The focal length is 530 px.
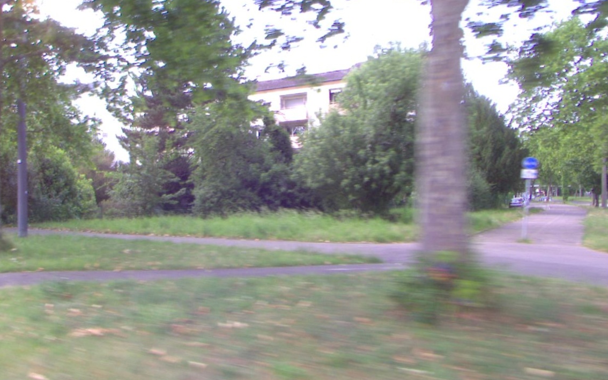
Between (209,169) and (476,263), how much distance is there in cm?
2248

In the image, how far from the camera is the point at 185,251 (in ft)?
45.8

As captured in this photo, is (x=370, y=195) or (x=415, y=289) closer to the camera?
(x=415, y=289)

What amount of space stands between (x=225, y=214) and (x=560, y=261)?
1726 centimetres

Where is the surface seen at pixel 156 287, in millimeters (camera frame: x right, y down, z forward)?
(-2117, 1343, 7328)

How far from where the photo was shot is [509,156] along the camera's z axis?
47.5 meters

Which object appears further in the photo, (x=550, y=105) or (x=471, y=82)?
(x=550, y=105)

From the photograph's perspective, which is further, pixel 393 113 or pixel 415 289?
pixel 393 113

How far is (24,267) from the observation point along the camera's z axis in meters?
10.3

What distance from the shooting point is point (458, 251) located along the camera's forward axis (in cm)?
593

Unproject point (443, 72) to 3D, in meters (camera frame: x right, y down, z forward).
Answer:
(1.51, -1.24, 6.06)

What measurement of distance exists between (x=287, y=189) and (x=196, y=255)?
14.6 metres

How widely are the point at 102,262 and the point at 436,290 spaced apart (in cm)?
807

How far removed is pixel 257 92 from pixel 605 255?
1061 centimetres

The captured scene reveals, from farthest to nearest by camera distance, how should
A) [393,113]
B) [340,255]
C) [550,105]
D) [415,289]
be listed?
[550,105] → [393,113] → [340,255] → [415,289]

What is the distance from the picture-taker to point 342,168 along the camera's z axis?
25.3 metres

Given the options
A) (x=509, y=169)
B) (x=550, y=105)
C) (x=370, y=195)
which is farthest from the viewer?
(x=509, y=169)

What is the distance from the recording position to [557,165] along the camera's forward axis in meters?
76.8

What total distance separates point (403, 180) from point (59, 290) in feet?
60.8

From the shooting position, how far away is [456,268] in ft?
18.4

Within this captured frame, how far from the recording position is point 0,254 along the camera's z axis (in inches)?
458

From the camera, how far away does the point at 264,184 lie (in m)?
28.6

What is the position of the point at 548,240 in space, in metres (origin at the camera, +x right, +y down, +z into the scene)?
(8.84, 1.81, 20.51)
